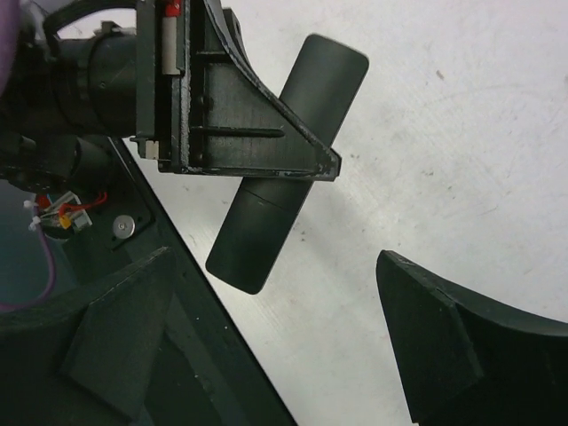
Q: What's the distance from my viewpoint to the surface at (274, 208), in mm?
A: 199 mm
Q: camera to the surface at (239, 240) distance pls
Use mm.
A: 204 mm
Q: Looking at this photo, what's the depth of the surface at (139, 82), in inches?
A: 6.8 in
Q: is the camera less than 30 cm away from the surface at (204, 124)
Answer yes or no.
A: yes
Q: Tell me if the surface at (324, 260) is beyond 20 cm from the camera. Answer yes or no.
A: yes
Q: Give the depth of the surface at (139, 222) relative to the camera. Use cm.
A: 41.7 cm
